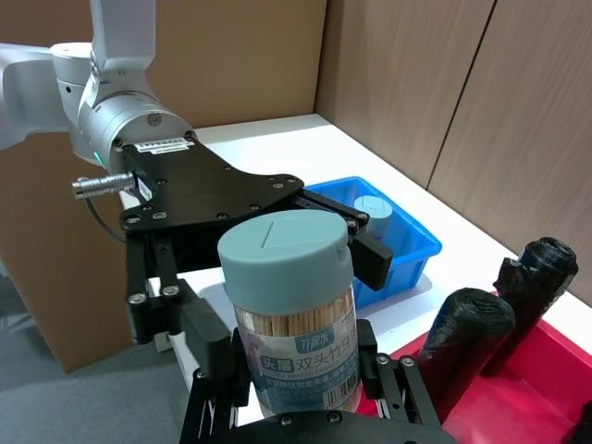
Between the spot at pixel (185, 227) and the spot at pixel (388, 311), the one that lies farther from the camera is the spot at pixel (388, 311).
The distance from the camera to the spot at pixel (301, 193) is 18 centimeters.
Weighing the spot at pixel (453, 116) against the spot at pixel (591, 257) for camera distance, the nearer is the spot at pixel (591, 257).
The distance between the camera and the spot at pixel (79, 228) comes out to 76 centimeters.
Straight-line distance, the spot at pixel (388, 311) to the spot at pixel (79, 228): 65 centimeters.
